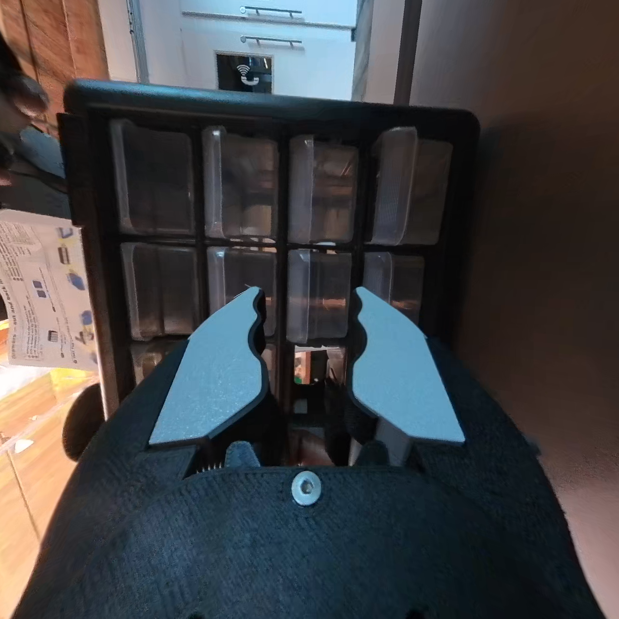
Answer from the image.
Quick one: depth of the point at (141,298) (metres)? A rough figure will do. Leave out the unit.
0.15
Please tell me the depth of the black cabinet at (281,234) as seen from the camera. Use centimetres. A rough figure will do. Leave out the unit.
15
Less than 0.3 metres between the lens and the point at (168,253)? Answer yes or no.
Yes.
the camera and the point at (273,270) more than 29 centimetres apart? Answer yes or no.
No.
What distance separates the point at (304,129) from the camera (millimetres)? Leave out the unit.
134
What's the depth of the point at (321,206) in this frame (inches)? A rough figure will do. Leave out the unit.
6
